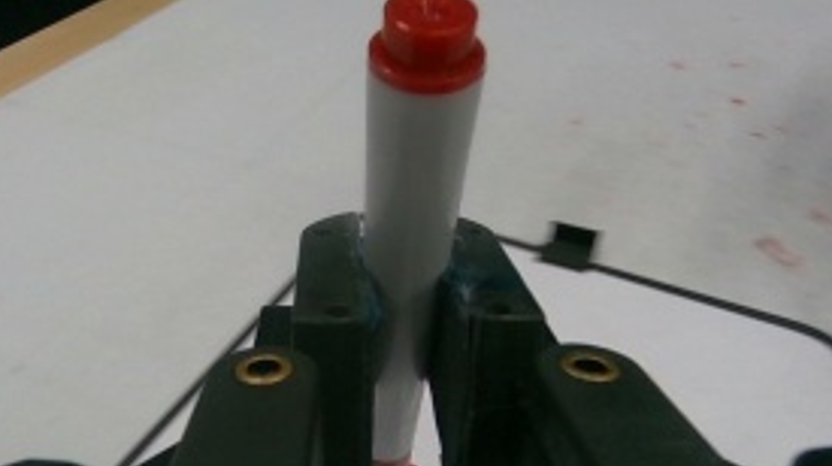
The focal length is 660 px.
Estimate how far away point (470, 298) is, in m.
0.088
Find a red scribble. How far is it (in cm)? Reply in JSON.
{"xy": [769, 246], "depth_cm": 21.7}
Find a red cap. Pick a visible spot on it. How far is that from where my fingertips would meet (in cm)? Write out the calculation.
Where the fingertips would meet: pixel (386, 286), depth: about 10.8 cm
Red cap: pixel (425, 46), depth: about 6.8 cm
Forward = object depth - fingertip depth = 6.8 - 10.8 = -4.0 cm
Right of the fingertips: about 0.2 cm
Down from the fingertips: about -2.3 cm
Total distance = sqrt(forward^2 + right^2 + down^2) = sqrt((-4.0)^2 + 0.2^2 + (-2.3)^2) = 4.6 cm
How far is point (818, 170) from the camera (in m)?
0.245
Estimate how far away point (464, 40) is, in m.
0.069
